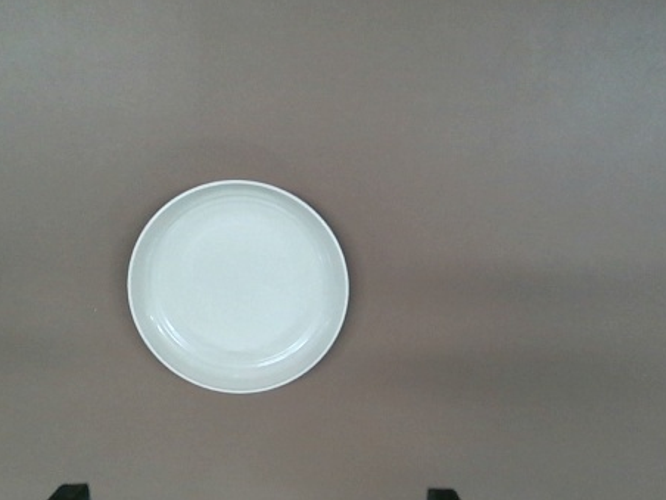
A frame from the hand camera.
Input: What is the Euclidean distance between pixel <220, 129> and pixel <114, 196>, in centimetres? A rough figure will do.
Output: 11 cm.
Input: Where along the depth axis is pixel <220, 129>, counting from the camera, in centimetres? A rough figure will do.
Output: 51 cm.
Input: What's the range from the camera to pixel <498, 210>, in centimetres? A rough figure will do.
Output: 54 cm.
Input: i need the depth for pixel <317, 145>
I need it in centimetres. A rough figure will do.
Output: 52 cm.
